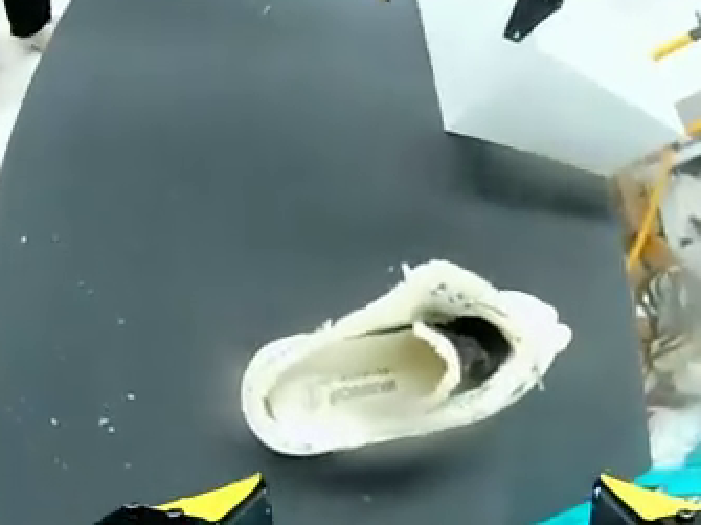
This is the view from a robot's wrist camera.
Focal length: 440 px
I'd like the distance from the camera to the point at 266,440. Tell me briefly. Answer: 0.240 metres or so.
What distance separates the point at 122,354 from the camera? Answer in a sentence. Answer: The camera is 0.261 metres from the point at 122,354.
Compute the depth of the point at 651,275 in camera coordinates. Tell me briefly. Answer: Roughly 1.594 metres.
